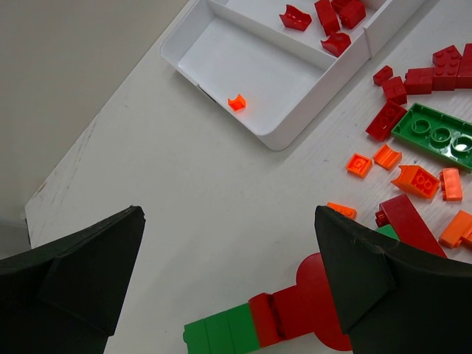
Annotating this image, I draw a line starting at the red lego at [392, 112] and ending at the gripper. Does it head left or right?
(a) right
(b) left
b
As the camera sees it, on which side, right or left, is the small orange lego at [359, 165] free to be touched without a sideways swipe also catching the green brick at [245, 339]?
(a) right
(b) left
a
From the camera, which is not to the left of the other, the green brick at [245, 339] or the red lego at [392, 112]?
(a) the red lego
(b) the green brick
a
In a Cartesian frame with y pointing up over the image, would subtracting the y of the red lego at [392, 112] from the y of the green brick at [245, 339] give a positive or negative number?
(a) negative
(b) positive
a
